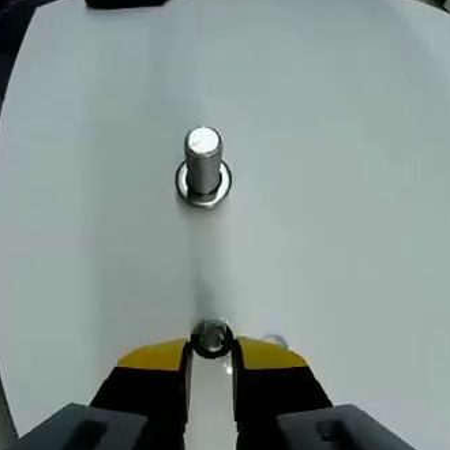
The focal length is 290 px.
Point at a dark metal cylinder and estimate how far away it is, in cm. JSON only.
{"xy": [202, 139], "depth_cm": 13.5}
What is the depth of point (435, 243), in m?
0.191
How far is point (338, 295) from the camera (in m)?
0.182
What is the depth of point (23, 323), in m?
0.175
